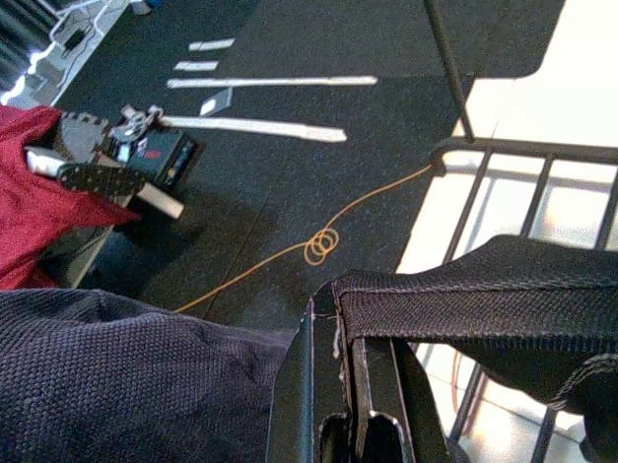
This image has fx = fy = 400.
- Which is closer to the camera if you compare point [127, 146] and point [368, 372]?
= point [368, 372]
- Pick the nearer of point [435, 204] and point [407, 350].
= point [407, 350]
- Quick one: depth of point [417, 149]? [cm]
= 94.0
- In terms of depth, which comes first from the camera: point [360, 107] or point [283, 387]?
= point [283, 387]
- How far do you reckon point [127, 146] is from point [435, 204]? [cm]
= 116.5
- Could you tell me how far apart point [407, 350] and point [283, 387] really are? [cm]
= 2.4
